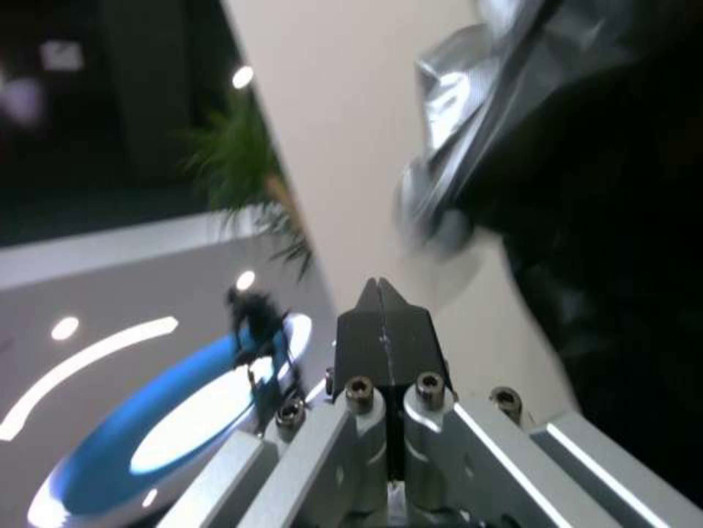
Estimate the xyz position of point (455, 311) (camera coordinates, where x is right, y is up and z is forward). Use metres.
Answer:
(0.127, -0.042, 0.430)

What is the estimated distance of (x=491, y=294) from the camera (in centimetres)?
37.7

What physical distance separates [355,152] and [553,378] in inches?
16.25

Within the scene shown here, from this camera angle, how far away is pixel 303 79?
0.75m

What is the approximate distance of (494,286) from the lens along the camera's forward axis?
371mm

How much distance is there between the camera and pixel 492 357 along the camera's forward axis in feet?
1.27

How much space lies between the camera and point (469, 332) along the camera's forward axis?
1.355 ft

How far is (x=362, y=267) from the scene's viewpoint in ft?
2.02

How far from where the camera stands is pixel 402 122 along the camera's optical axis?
496 mm

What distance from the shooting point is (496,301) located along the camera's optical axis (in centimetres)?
37.2

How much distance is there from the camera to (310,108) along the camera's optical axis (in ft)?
2.46

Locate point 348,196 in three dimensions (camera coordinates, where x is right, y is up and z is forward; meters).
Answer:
(-0.005, 0.096, 0.666)

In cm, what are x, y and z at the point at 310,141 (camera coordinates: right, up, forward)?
(-8.9, 20.2, 77.1)
